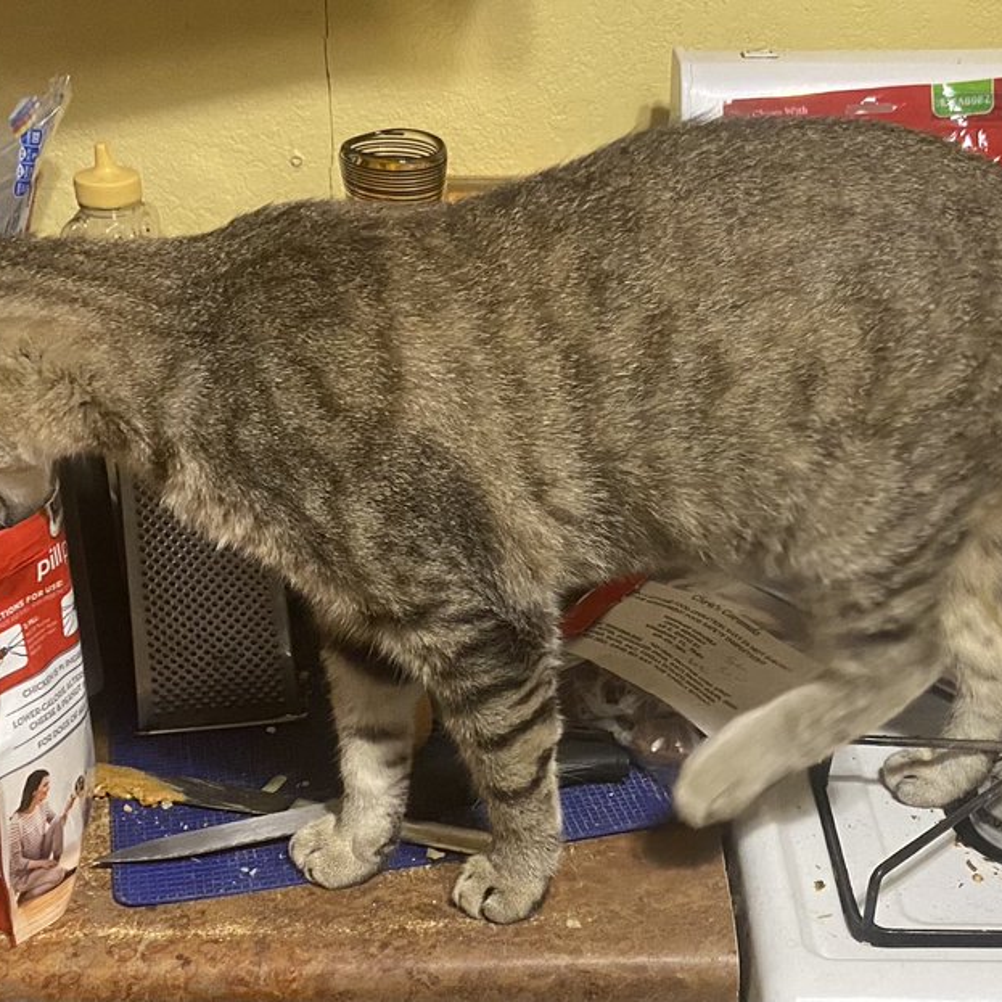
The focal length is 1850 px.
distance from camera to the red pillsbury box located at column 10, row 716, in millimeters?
672 millimeters.
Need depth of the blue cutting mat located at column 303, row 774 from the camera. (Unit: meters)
0.800 meters.
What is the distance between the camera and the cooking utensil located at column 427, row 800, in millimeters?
796 millimeters.
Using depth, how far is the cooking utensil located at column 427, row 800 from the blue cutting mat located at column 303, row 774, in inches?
2.2 inches.
